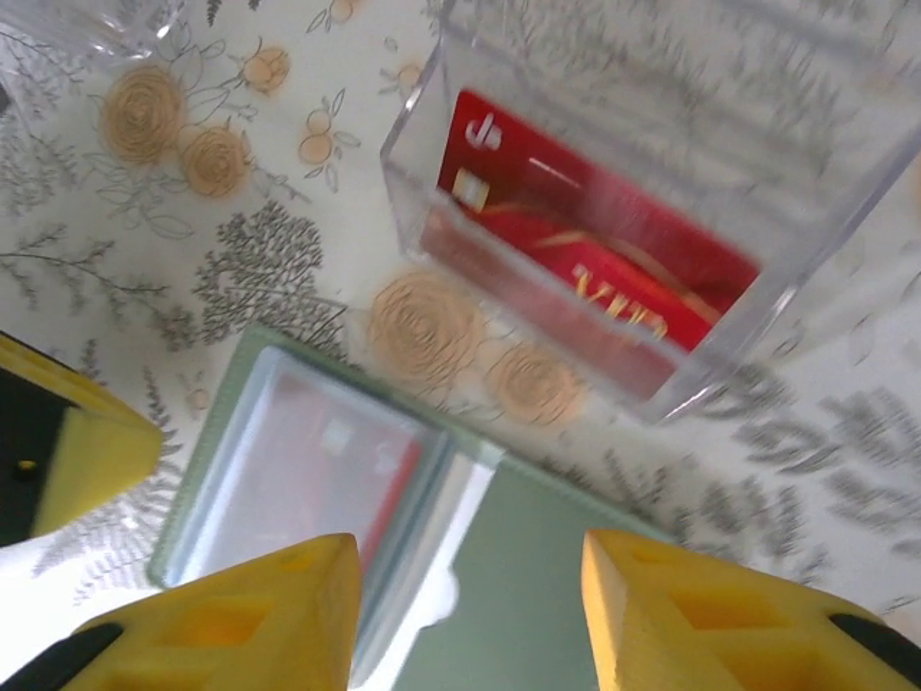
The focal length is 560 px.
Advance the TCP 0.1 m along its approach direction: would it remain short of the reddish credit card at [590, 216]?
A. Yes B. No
B
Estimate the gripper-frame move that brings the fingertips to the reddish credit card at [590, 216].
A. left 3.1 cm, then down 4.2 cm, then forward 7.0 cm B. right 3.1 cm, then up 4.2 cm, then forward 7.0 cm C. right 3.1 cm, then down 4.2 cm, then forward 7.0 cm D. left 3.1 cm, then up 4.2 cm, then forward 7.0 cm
B
